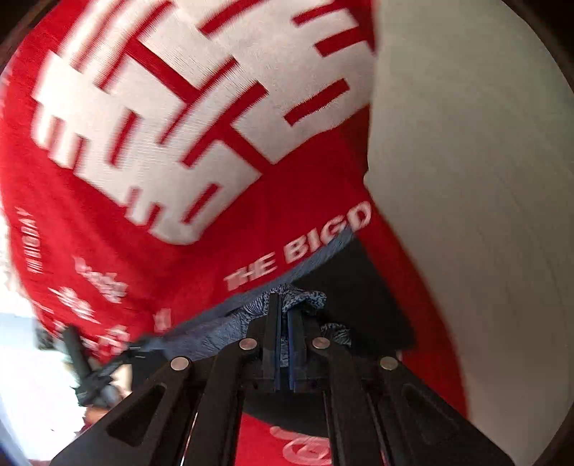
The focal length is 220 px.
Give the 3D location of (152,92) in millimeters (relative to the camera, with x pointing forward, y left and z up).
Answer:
(125, 104, 123)

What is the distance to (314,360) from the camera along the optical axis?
0.075 meters

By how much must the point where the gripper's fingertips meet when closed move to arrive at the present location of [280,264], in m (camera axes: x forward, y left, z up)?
(0.163, 0.002, 0.010)

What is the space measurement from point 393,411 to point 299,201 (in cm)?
24.6

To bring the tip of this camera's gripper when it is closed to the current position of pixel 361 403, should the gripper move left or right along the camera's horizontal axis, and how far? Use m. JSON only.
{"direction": "right", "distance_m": 0.022}

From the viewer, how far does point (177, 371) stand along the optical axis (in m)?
0.063

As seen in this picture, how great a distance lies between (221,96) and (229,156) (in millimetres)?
64

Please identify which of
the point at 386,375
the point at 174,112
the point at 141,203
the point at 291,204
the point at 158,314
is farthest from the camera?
the point at 158,314

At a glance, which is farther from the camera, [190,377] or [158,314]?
[158,314]

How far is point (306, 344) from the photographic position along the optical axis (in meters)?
0.082

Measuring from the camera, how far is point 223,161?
20.5 centimetres

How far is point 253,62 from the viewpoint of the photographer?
0.127 m

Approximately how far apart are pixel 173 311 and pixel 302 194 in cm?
38.0

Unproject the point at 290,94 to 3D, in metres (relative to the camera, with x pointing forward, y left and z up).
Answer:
(0.159, -0.008, 0.128)

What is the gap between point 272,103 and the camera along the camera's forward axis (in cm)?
16.5

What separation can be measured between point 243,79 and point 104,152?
149 millimetres

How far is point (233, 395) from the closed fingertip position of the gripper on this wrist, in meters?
0.076

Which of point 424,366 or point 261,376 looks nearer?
point 261,376

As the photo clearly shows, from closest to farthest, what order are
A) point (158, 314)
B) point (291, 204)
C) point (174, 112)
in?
point (174, 112)
point (291, 204)
point (158, 314)

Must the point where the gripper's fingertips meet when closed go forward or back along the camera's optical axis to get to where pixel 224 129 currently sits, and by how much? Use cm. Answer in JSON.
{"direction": "forward", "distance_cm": 4.7}

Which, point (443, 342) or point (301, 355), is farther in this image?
point (443, 342)

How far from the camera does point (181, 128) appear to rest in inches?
6.41

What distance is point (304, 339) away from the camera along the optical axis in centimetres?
8.6

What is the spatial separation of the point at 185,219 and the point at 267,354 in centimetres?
22.5

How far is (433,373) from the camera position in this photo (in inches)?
6.24

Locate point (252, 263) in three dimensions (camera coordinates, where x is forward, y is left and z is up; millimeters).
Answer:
(325, 43, -28)

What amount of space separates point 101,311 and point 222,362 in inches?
25.35
